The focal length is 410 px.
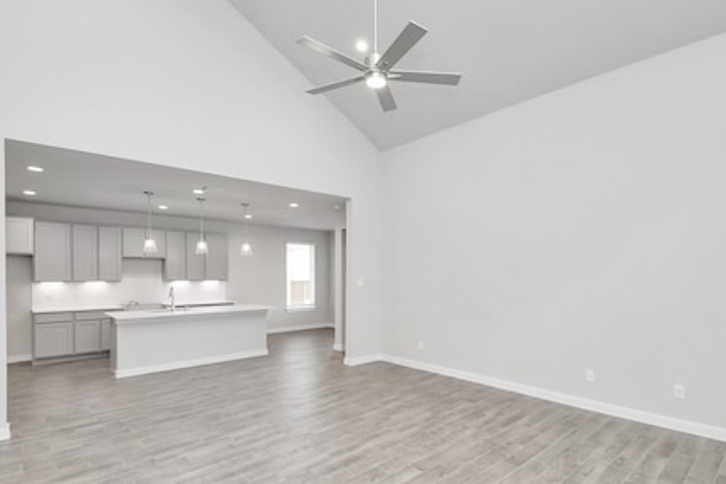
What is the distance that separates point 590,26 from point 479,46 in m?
1.04

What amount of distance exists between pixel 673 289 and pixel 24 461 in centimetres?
547

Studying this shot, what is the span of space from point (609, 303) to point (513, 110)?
8.12 ft

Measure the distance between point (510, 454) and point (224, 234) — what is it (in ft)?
24.8

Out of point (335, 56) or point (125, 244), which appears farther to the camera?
point (125, 244)

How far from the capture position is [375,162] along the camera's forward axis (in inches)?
260

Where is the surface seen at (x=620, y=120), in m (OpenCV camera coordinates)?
(2.55, -1.19, 3.97)

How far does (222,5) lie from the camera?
16.7 feet

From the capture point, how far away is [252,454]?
3.20m

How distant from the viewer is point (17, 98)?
12.5ft

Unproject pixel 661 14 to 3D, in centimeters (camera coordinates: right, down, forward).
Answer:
(251, -190, 342)

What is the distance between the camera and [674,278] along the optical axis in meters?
3.52

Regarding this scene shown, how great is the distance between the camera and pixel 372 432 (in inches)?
140

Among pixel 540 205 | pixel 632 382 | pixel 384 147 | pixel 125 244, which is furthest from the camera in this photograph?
pixel 125 244

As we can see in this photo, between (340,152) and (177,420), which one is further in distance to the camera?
(340,152)

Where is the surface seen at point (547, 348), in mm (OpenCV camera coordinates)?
(2078, 1202, 4421)

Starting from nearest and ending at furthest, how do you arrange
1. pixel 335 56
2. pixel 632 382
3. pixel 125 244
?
pixel 335 56, pixel 632 382, pixel 125 244

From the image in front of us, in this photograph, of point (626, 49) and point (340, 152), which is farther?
point (340, 152)

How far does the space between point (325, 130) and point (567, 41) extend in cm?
320

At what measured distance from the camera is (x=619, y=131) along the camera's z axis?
398 cm

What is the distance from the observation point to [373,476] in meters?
2.78

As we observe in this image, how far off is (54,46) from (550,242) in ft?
16.8

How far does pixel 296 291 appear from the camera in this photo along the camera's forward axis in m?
10.6
